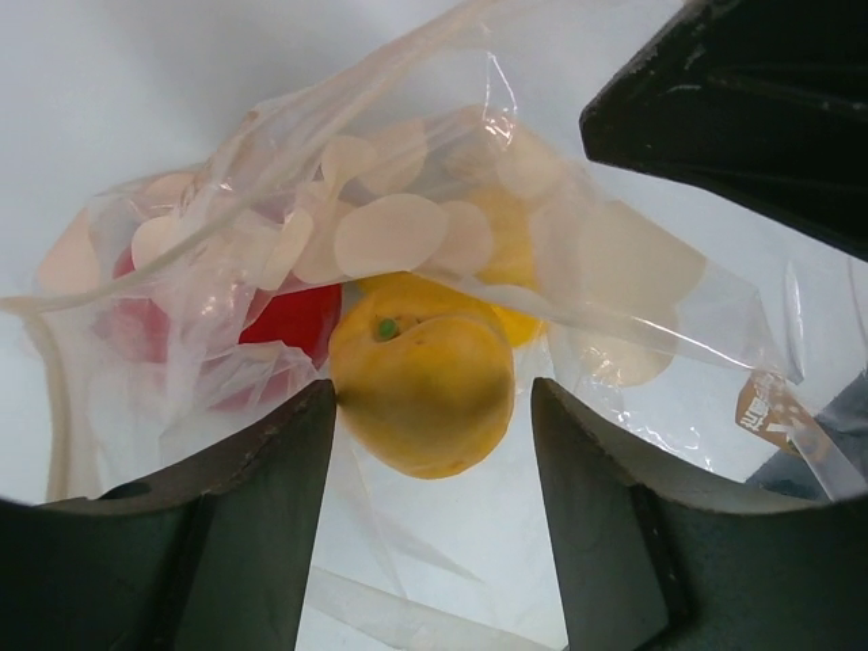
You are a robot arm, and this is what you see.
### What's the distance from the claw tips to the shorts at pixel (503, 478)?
This photo doesn't show any shorts.

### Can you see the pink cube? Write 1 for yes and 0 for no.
0

